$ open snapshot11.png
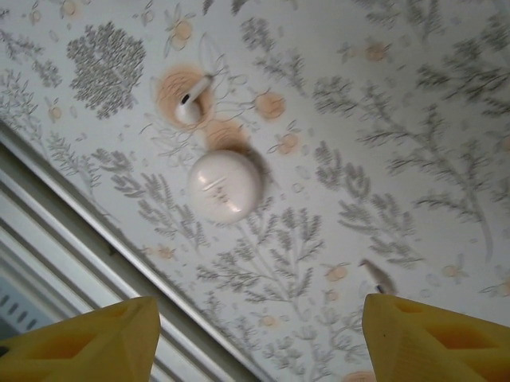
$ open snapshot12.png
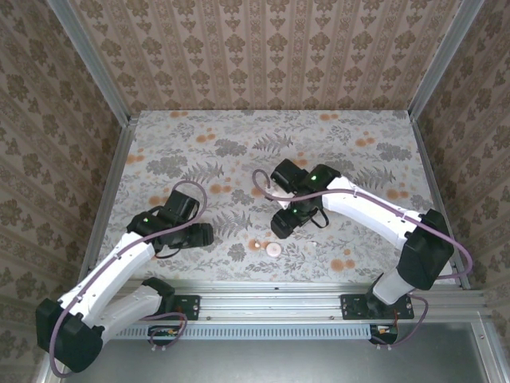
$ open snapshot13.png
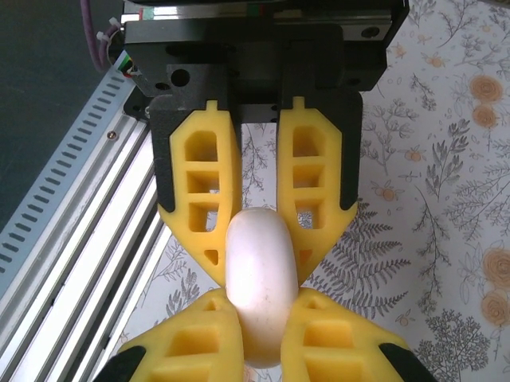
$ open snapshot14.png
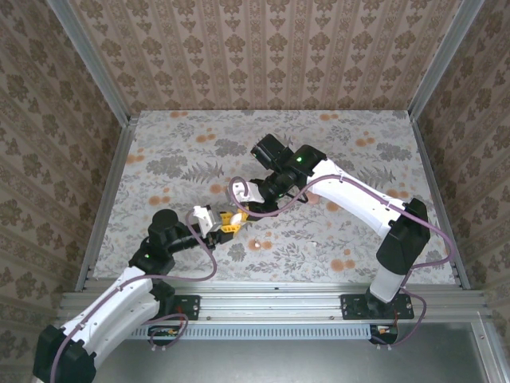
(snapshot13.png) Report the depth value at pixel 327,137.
9.8 cm
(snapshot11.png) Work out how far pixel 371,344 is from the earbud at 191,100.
16.5 cm
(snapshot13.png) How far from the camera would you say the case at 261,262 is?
8.3 cm
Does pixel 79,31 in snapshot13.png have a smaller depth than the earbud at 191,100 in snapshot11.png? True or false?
False
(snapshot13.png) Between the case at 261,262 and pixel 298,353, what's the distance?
2.7 cm
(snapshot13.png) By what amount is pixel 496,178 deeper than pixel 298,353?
27.8 cm
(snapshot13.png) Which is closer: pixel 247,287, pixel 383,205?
Pixel 247,287
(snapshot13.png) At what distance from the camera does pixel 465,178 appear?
33.8 cm
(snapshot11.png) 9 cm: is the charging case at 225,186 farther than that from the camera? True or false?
True
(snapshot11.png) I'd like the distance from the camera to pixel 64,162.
23.7 cm
